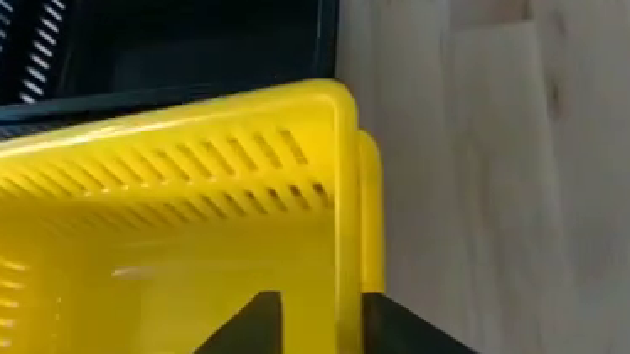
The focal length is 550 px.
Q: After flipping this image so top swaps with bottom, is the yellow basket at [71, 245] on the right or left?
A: left
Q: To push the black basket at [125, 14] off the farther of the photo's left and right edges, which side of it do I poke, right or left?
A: left
